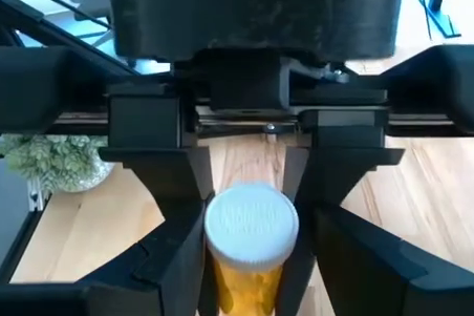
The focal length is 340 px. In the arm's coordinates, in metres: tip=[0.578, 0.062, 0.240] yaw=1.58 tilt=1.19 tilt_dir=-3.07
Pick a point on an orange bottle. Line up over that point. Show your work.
Orange bottle: pixel (251, 223)
Spot straight below the gripper: (264, 210)
Offset right in the image ≈ -0.003 m
Offset up in the image ≈ -0.012 m
Image right, in the arm's axes = (cos(yaw), sin(yaw)) = (cos(1.58), sin(1.58)) = (-0.009, 1.000)
Image up, in the arm's axes = (-sin(yaw), cos(yaw)) = (-1.000, -0.009)
Move = offset right · image right + offset up · image up = -0.003 · (-0.009, 1.000) + (-0.012) · (-1.000, -0.009) = (0.012, -0.003) m
Goal = tip + move = (0.578, 0.062) + (0.012, -0.003) = (0.590, 0.059) m
Length of the move = √(0.012² + (-0.003)²) = 0.012 m
Lined up before moving (within 0.02 m)? 0.012 < 0.02, so yes
